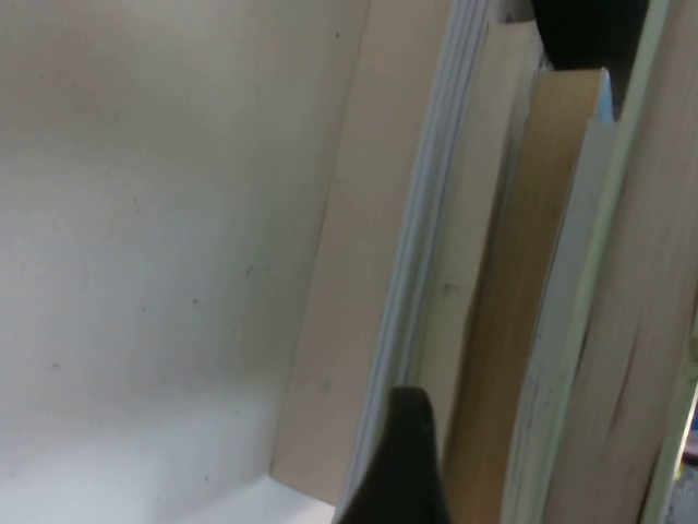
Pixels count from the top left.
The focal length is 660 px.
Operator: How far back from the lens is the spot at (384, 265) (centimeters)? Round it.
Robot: roughly 23 centimeters
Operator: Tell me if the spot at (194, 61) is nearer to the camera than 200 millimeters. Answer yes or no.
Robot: yes
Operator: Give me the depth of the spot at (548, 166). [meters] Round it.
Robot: roughly 0.23 meters
